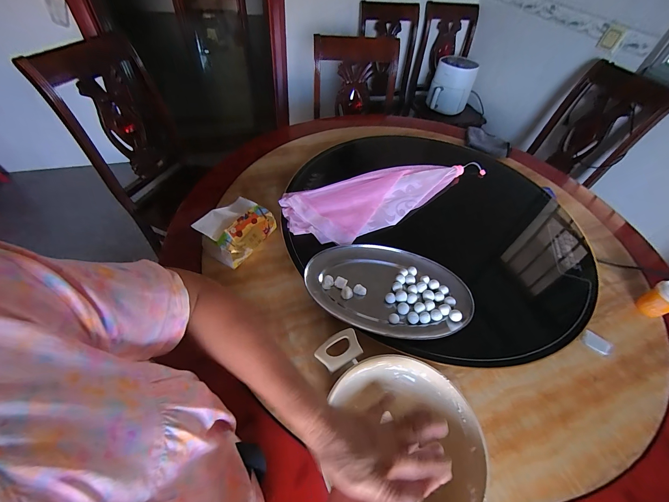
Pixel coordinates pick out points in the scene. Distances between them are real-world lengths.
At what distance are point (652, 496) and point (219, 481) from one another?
0.639 m

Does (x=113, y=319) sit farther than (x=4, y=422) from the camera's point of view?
Yes

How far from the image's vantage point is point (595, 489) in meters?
0.447

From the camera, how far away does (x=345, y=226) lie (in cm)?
66.6

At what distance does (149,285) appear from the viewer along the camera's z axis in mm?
268

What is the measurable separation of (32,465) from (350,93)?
57.85 inches

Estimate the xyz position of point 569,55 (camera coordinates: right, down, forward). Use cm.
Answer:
(114.0, -95.1, 141.7)

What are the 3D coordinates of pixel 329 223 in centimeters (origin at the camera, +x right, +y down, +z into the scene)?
(-1.1, -6.3, 66.2)

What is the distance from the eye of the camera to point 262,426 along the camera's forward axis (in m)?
0.469

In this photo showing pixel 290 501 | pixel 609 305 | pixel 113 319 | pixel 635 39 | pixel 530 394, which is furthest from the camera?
pixel 635 39

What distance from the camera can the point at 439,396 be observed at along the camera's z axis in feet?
1.533

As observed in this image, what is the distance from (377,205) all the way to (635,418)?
62.3cm

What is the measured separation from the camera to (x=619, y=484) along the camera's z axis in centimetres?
45.3

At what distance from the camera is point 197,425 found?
10.22 inches

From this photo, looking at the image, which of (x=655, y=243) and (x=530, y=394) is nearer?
(x=530, y=394)

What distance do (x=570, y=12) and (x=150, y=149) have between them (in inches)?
78.06

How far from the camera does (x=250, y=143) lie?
997mm

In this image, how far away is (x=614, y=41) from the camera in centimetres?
118.6

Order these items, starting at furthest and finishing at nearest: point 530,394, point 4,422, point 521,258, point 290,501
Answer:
point 521,258 → point 530,394 → point 290,501 → point 4,422

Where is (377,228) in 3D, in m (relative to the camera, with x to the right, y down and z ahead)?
(0.104, -0.055, 0.700)

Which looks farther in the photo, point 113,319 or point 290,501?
point 290,501

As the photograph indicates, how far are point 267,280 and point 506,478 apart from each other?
0.539 meters

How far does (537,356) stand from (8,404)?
2.196 ft
